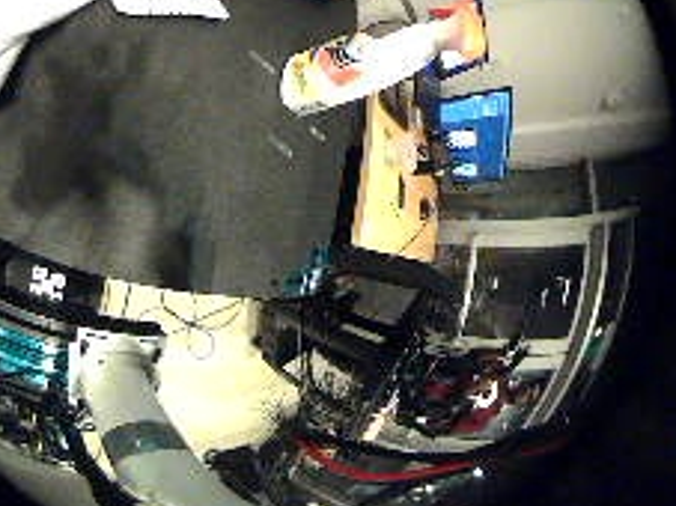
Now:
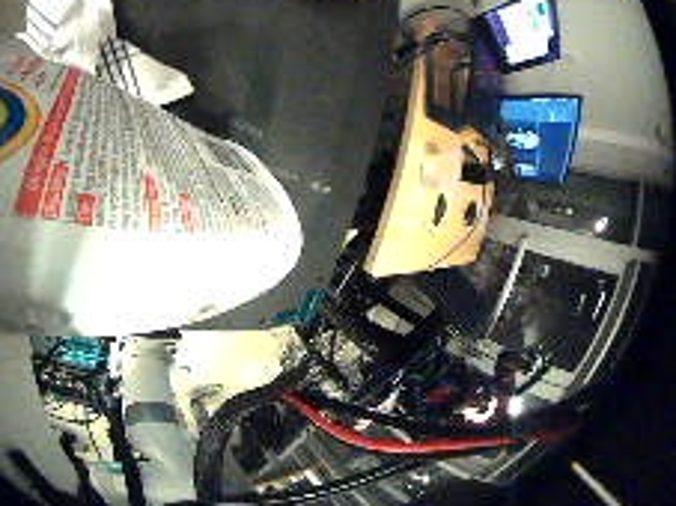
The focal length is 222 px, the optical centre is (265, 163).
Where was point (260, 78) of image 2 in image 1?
[272, 30]
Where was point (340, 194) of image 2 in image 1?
[332, 147]
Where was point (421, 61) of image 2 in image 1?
hidden
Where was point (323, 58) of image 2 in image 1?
[312, 34]
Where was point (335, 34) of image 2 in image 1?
[319, 21]
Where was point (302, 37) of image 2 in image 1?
[298, 14]
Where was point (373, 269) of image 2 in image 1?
[361, 239]
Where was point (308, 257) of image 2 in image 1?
[312, 205]
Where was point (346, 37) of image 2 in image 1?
[327, 26]
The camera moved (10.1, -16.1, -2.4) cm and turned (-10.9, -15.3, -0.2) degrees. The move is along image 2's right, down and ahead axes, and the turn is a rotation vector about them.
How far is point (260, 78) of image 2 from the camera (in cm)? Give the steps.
Match in image 1: (272, 30)
Lens distortion: too large to triangulate
Depth by eye ≈ 29.7 cm
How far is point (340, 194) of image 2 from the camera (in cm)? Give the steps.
Match in image 1: (332, 147)
Lens distortion: small
Without the rotation = (332, 147) rotated by (10.9, 15.3, 0.2) degrees = (409, 98)
Shift in y = 98 - 194 = -96 px
Pixels from centre = 98 - 163 = -65 px
Depth = (focal length × move down - pixels from centre × move ahead) / shift = (222 × (-16.1) - (-65) × (-2.4)) / (-96) = (-3574.2 - 156) / (-96) = -3730.2 / (-96) = 38.9 cm
